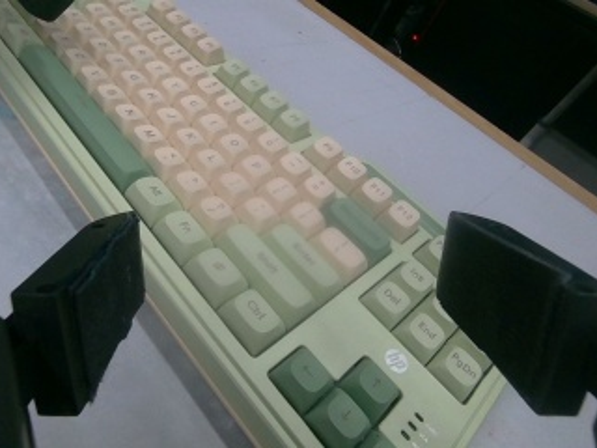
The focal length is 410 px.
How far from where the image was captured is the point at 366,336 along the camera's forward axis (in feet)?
0.563

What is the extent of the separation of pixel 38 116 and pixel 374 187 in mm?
177

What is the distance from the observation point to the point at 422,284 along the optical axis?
0.624 feet

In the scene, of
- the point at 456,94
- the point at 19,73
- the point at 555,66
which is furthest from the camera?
the point at 456,94

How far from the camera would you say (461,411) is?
164mm

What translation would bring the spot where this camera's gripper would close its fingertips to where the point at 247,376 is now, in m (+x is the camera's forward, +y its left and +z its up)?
(0.031, 0.016, -0.048)

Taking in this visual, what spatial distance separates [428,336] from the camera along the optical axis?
17.5 cm

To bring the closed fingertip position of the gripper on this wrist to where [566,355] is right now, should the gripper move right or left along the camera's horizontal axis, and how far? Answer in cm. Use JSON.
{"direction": "right", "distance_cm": 4.7}

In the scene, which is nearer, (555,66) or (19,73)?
(19,73)

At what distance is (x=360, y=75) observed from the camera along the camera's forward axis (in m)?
0.425

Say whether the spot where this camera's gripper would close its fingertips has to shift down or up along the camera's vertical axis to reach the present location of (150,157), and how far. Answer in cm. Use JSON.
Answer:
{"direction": "up", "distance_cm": 3.9}

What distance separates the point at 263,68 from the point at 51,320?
33.6cm

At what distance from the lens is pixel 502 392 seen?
0.699 ft

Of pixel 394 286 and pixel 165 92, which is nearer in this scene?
pixel 394 286

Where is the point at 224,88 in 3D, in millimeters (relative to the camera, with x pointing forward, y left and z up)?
(247, 46, 83)

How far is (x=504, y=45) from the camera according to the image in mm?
1565

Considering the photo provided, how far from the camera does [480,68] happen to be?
5.398ft

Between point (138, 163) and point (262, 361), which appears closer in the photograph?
point (262, 361)

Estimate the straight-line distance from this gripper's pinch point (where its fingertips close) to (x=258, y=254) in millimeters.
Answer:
62

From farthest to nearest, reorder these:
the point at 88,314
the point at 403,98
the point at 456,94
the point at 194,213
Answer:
the point at 456,94
the point at 403,98
the point at 194,213
the point at 88,314

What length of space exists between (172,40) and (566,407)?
0.273 metres

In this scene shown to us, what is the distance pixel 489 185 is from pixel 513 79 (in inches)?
56.71

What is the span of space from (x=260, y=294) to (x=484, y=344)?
0.095 metres

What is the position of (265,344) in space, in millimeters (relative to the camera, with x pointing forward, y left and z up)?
(152, 13, -45)

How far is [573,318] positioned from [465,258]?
0.026m

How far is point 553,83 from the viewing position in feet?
4.784

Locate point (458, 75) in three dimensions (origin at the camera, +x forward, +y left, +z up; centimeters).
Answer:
(172.0, -64.5, 60.6)
